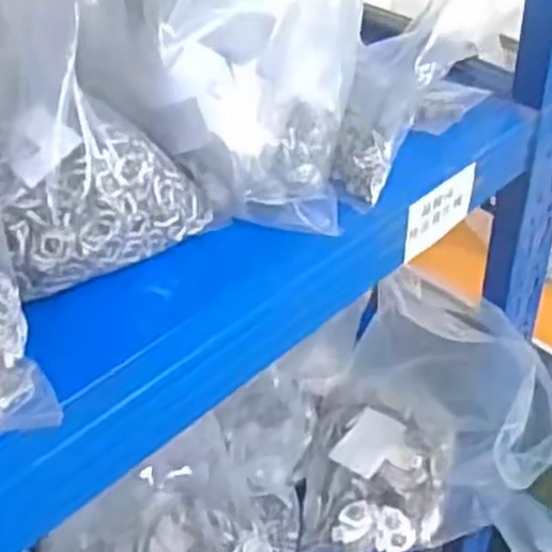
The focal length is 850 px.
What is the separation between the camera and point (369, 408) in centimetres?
93.5

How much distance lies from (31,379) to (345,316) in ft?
1.747

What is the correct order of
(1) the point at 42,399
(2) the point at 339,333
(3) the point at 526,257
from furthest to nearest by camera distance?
(2) the point at 339,333 > (3) the point at 526,257 > (1) the point at 42,399

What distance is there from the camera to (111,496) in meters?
0.838

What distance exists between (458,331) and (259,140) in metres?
0.312

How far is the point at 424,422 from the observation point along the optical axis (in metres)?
0.956

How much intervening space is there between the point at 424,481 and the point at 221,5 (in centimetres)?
58.4

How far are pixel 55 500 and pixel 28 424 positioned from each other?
7.5 cm

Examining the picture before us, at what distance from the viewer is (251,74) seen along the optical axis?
53.0 cm

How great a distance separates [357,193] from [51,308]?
21.0 cm

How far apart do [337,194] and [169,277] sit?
0.126 metres

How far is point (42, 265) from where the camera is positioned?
48.6 centimetres

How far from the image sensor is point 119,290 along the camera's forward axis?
1.729 feet

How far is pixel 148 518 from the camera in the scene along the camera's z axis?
33.15 inches

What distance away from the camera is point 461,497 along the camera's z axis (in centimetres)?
88.8

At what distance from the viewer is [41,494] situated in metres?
0.505

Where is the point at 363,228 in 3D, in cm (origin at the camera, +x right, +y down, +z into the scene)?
(5.8, -3.2, 55.8)

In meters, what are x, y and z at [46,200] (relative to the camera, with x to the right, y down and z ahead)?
(-0.126, -0.042, 0.478)

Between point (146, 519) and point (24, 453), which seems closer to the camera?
point (24, 453)

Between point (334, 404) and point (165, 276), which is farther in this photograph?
point (334, 404)

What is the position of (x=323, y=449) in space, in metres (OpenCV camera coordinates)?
(0.053, 0.188, 0.927)

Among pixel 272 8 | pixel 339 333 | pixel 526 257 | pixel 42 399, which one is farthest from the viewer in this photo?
pixel 339 333
